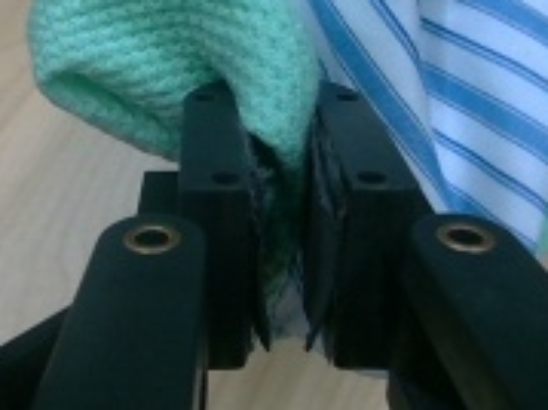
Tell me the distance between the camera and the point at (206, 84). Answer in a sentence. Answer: The depth is 104 mm.
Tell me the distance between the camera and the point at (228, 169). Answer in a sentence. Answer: The depth is 82 mm.
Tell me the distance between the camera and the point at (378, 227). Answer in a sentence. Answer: The depth is 80 mm.
